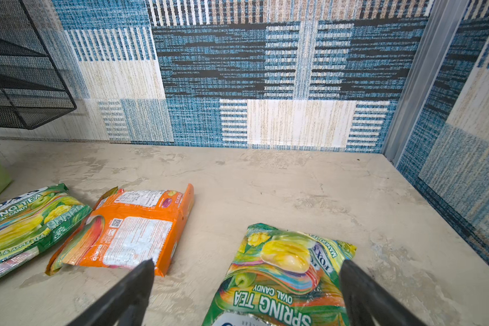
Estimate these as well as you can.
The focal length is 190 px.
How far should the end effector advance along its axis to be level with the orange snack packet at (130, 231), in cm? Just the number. 11.6
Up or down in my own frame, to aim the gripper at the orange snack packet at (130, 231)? down
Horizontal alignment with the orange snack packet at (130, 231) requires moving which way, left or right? left
